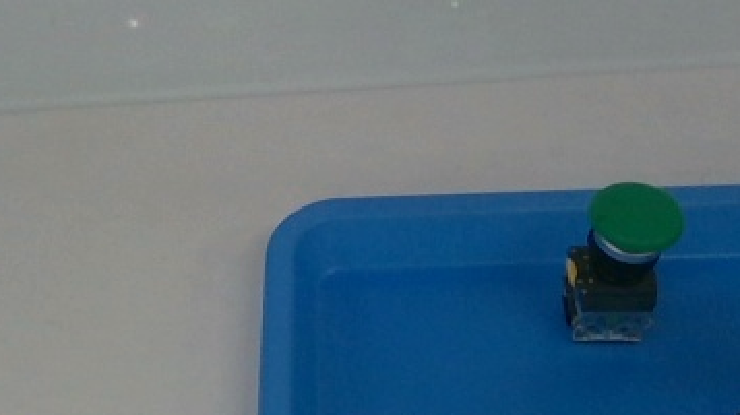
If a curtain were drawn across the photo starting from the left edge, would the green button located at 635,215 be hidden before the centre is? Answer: no
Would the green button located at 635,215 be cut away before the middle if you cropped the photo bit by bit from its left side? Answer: no
